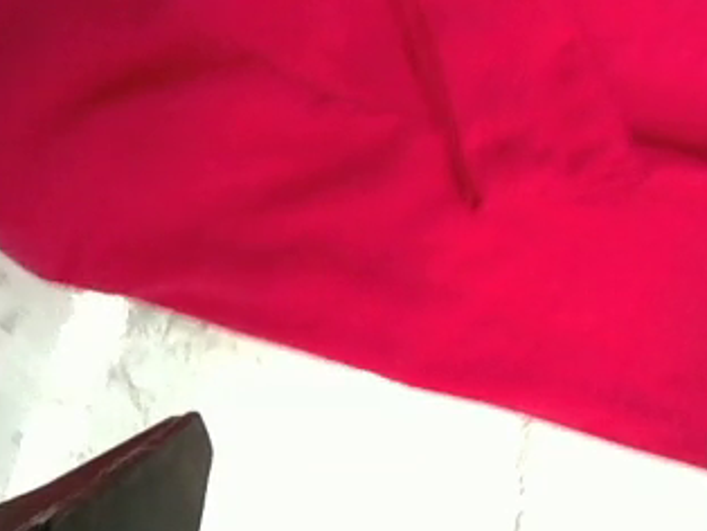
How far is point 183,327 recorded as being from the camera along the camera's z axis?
0.264m

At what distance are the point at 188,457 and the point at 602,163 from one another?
8.61 inches

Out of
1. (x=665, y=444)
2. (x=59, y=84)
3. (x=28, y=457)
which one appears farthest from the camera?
(x=665, y=444)

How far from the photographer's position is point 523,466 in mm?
350

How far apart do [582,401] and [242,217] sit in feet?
0.561

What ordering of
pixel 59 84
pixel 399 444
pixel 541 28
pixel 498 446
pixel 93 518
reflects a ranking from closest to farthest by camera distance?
pixel 93 518, pixel 59 84, pixel 541 28, pixel 399 444, pixel 498 446

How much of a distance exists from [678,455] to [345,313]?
202 mm

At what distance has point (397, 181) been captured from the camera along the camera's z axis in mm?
277

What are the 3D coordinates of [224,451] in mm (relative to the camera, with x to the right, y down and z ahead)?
(-40, 59, 283)

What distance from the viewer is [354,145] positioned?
266 millimetres

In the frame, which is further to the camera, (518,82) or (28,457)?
(518,82)

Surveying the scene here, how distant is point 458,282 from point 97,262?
0.119 metres

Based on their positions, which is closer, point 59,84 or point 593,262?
point 59,84

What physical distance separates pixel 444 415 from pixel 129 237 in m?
0.136

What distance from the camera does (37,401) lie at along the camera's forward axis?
0.251 m

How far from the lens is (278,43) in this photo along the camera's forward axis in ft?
0.801

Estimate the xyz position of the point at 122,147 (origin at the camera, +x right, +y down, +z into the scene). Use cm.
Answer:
(-5.8, -3.0, 23.5)

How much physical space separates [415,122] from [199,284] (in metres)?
0.081

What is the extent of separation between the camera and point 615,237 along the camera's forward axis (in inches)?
12.95

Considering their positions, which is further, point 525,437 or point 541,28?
point 525,437

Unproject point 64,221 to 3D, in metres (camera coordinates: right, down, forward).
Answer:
(-0.072, -0.011, 0.234)

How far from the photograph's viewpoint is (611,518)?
0.389 meters

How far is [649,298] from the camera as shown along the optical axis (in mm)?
349
